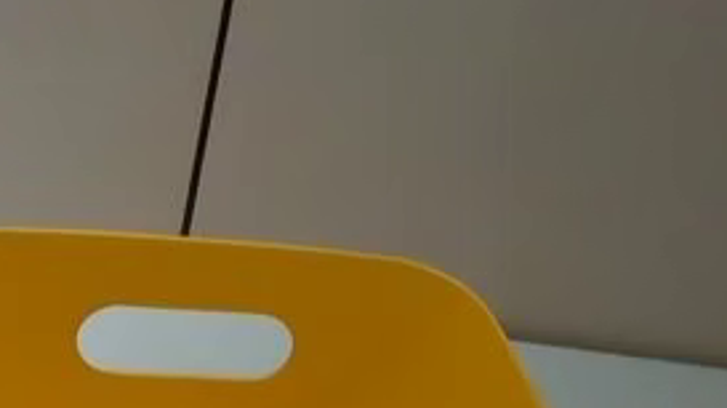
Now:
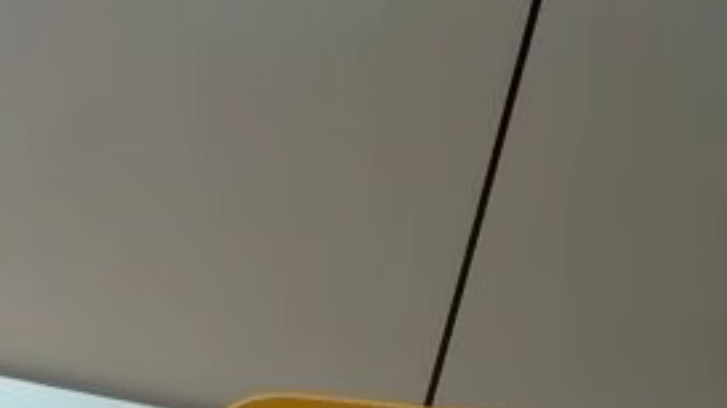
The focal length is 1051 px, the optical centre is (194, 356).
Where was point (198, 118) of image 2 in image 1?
out of view
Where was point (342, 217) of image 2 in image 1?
[74, 27]
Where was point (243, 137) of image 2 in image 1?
out of view
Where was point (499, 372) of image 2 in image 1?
[256, 197]
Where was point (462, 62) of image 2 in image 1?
out of view
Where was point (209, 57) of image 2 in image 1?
out of view
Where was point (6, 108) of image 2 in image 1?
out of view
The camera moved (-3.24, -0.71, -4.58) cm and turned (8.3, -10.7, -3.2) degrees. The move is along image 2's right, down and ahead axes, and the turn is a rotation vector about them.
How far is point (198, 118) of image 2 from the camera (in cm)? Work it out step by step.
Match in image 1: out of view, so can't triangulate
Depth by eye ≈ 50.9 cm
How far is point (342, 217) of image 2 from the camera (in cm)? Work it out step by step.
Match in image 1: (74, 27)
Lens distortion: small
Corrected for the turn = (74, 27) rotated by (-8.3, 10.7, 3.2) degrees = (286, 188)
Parallax in x = 286 - 342 = -56 px
Pixels from centre = 286 - 194 = 92 px
Depth = (focal length × move right - pixels from centre × move ahead) / parallax = (1051 × (-3.24) - 92 × (-4.58)) / (-56) = (-3405.24 - (-421.36)) / (-56) = -2983.88 / (-56) = 53.3 cm
